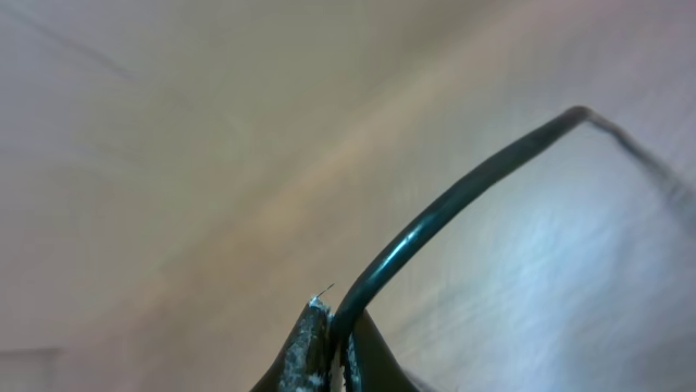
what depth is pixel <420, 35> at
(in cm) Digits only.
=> 40.6
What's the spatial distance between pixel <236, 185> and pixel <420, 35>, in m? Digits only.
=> 0.324
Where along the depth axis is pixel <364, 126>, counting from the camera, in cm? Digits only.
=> 45.9
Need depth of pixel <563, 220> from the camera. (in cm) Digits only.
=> 30.2
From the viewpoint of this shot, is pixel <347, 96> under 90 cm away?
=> Yes
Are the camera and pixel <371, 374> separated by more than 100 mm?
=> No
